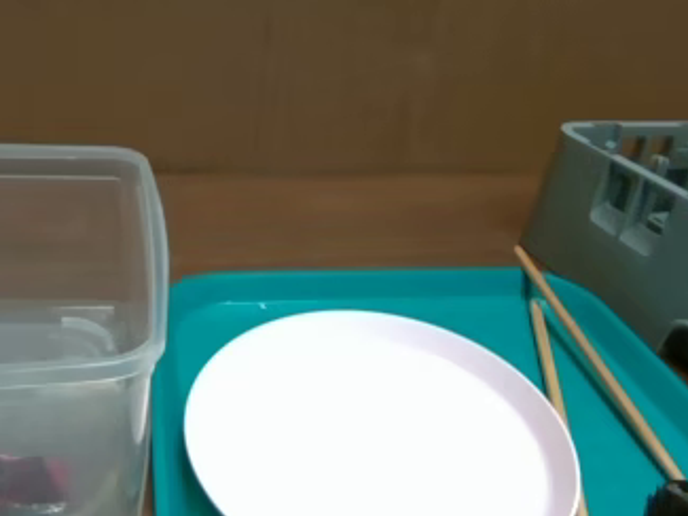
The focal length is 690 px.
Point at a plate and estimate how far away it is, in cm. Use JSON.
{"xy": [382, 451], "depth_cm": 33.5}
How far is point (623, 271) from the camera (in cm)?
47.5
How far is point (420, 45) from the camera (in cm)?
61.1
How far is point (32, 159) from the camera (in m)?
0.34
